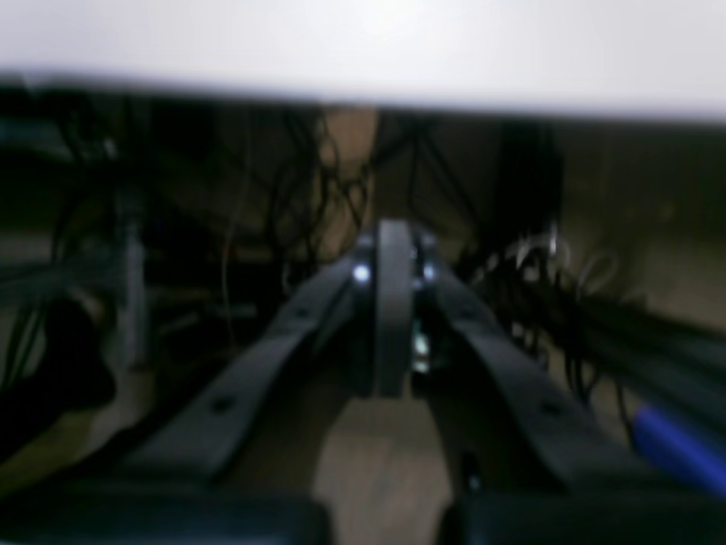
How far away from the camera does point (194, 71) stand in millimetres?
155

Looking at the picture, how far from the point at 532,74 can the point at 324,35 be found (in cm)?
7.3

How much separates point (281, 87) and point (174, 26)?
0.046m

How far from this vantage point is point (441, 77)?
0.141 meters

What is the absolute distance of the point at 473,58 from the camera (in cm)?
13.9

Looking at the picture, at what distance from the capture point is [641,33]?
5.10 inches

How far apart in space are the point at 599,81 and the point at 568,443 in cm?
12.7

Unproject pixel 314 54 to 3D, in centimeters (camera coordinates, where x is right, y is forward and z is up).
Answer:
(-1.7, 14.7, 7.7)

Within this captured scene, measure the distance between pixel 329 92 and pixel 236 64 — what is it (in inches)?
1.41

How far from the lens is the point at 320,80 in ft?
0.485

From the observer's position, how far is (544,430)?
0.059 m

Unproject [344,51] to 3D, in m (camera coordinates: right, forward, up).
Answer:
(-0.006, 0.145, 0.077)

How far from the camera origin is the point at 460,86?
140 millimetres

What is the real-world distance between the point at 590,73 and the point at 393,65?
6.6 cm

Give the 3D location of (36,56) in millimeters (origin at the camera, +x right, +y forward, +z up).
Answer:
(-127, 166, 84)

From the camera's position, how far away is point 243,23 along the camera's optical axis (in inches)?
5.91

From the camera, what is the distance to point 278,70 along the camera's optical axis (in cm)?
15.0
